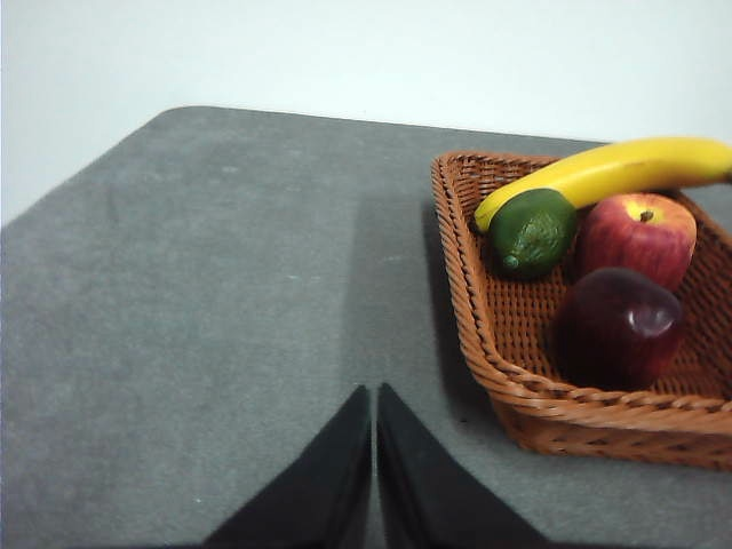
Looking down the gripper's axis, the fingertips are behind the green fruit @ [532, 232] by 23.0 centimetres.
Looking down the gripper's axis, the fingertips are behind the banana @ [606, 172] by 29.8 centimetres.
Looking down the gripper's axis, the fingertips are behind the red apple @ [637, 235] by 20.1 centimetres.
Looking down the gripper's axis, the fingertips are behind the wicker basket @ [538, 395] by 7.6 centimetres.
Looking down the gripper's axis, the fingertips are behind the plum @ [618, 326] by 12.4 centimetres.
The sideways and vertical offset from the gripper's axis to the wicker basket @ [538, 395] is 6.5 centimetres to the right and 4.9 centimetres down.
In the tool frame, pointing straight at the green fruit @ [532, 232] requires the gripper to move down.
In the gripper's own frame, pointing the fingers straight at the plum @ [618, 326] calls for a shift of 11.7 centimetres to the right and 4.1 centimetres down.
